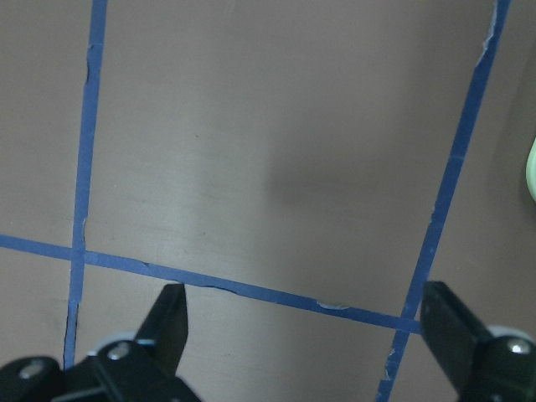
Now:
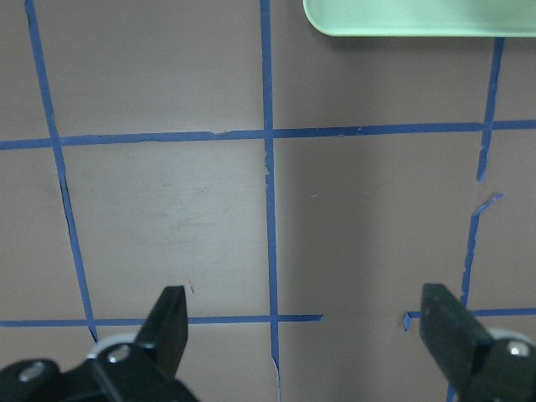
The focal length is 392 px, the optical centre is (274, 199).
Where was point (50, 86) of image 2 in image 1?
[93, 178]
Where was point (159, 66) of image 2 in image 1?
[268, 191]
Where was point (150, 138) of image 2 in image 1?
[222, 287]
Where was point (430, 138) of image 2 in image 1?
out of view
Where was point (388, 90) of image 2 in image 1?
out of view
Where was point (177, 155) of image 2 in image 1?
[256, 320]
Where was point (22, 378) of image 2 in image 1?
on the gripper
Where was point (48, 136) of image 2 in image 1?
[69, 245]
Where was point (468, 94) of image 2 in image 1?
out of view
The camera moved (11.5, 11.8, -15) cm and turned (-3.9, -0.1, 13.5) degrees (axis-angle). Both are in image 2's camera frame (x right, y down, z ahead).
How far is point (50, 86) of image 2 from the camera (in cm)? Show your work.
In image 1: (93, 178)
Lens distortion: small
Corrected for the turn = (93, 178) rotated by (3.9, 0.1, -13.5) degrees = (90, 194)
Disparity in y = 194 - 86 = 108 px
Pixels from centre = 194 - 199 = -5 px
Depth = (focal length * move down - pixels from centre * move ahead) / disparity = (392 * 11.8 - (-5) * (-15)) / 108 = (4625.6 - 75) / 108 = 4550.6 / 108 = 42.1 cm
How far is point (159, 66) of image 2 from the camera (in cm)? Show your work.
In image 1: (268, 191)
Lens distortion: small
Corrected for the turn = (268, 191) rotated by (3.9, 0.1, -13.5) degrees = (264, 166)
Disparity in x = 264 - 159 = 105 px
Pixels from centre = 264 - 274 = -10 px
Depth = (focal length * move right - pixels from centre * move ahead) / disparity = (392 * 11.5 - (-10) * (-15)) / 105 = (4508 - 150) / 105 = 4358 / 105 = 41.5 cm
